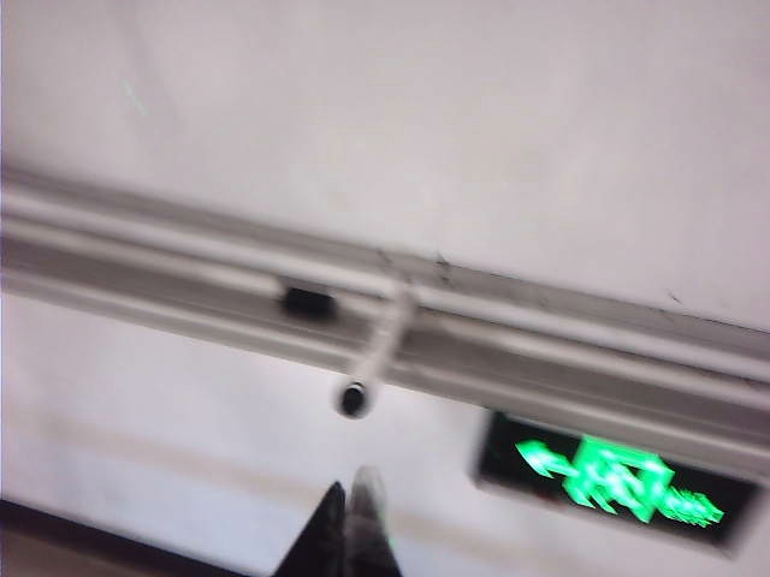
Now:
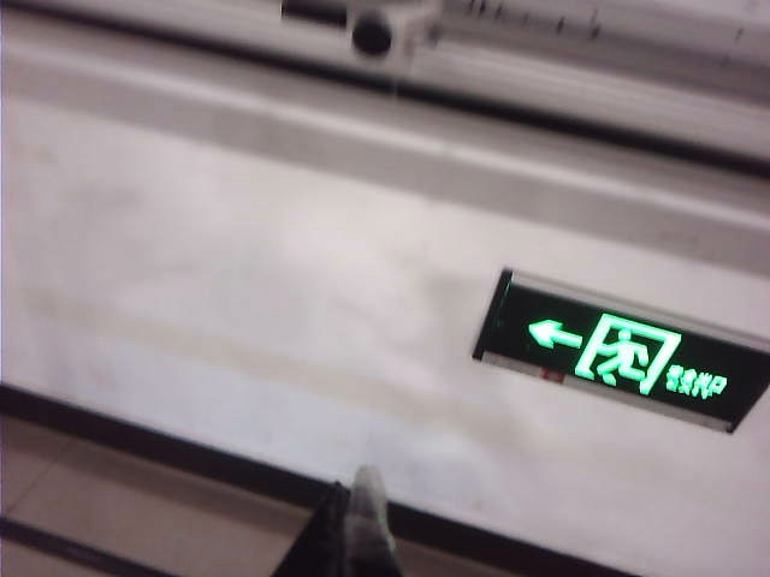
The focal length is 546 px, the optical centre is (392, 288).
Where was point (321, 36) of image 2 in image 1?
[313, 344]
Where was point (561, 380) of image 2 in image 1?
[562, 507]
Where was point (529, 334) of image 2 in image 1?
[528, 466]
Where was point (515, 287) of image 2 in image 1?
[510, 424]
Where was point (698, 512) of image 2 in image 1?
out of view
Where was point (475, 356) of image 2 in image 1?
[476, 485]
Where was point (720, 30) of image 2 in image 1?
[659, 318]
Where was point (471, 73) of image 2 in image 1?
[440, 389]
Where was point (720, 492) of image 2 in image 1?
out of view
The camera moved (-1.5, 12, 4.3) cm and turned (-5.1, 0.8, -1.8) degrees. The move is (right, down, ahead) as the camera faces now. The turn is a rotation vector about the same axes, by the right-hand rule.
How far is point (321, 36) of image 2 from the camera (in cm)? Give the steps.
Match in image 1: (313, 344)
Lens distortion: small
Corrected for the turn = (313, 344) rotated by (5.1, -0.8, 1.8) degrees = (305, 293)
Disparity in y = 293 − 36 = 257 px
Pixels from centre = 293 − 288 = 5 px
Depth = (focal length × move down − pixels from centre × move ahead) / disparity = (546 × 12 − 5 × 4.3) / 257 = (6552 − 21.5) / 257 = 6530.5 / 257 = 25.4 cm
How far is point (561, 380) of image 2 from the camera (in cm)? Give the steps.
Match in image 1: (562, 507)
Lens distortion: small
Corrected for the turn = (562, 507) rotated by (5.1, -0.8, 1.8) degrees = (543, 456)
Disparity in y = 456 − 380 = 76 px
Pixels from centre = 456 − 288 = 168 px
Depth = (focal length × move down − pixels from centre × move ahead) / disparity = (546 × 12 − 168 × 4.3) / 76 = (6552 − 722.4) / 76 = 5829.6 / 76 = 76.7 cm
